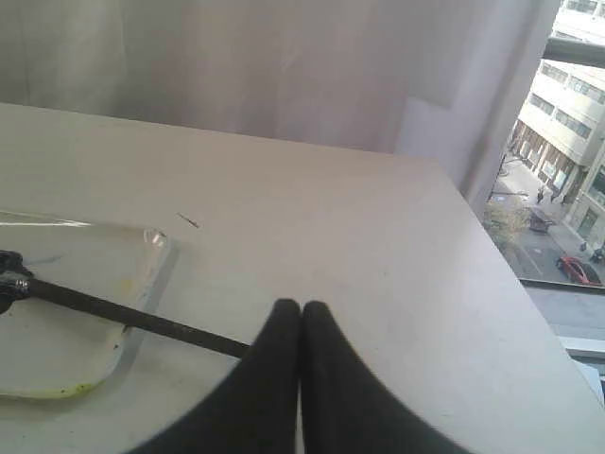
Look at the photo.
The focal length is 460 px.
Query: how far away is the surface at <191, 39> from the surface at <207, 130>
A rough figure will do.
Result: About 15 cm.
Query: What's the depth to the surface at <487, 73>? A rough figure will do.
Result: About 72 cm.
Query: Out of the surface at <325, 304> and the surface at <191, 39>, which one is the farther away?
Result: The surface at <191, 39>.
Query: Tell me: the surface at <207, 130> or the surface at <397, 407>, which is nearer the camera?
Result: The surface at <397, 407>.
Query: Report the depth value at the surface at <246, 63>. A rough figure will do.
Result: About 73 cm.
